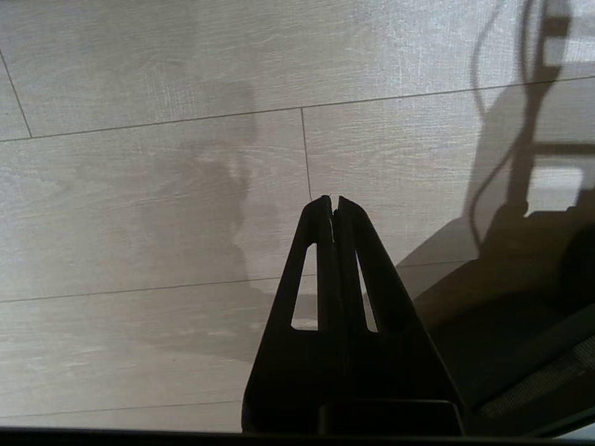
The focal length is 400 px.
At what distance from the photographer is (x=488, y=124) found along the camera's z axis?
41.4 cm

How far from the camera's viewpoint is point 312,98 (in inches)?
16.00

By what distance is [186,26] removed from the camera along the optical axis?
1.253 ft

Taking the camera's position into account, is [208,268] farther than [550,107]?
Yes

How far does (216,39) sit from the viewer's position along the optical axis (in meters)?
0.386

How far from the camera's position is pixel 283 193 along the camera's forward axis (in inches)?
17.59

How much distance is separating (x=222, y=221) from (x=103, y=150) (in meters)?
0.147

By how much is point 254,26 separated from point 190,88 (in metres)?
0.087

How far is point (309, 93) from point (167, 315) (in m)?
0.325

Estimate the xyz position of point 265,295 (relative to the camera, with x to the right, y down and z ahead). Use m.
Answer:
(-0.040, 0.091, 0.503)

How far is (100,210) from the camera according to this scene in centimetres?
45.9

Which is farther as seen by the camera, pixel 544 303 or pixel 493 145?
pixel 544 303

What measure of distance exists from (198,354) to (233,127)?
30.8cm

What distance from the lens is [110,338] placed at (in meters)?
0.532

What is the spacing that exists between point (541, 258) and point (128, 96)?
49.4cm

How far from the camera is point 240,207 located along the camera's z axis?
45.4 cm

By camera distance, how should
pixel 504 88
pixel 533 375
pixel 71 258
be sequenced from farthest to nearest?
pixel 71 258 → pixel 504 88 → pixel 533 375

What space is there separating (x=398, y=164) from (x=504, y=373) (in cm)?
22.3

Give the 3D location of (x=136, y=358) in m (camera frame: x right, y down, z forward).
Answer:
(-0.219, 0.184, 0.544)

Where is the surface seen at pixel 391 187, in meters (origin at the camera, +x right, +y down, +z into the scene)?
(0.103, -0.039, 0.443)

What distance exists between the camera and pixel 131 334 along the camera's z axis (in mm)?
528

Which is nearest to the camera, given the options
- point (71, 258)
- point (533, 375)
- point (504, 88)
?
point (533, 375)

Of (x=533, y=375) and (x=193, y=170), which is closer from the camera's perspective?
(x=533, y=375)
